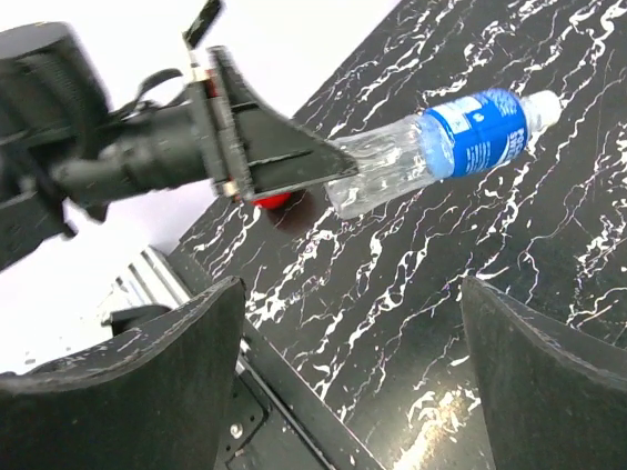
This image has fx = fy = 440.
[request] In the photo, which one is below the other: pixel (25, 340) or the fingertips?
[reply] pixel (25, 340)
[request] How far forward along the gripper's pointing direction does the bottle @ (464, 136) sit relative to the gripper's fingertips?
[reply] around 18.0 cm
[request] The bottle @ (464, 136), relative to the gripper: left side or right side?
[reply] right
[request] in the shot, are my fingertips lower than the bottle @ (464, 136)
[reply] yes
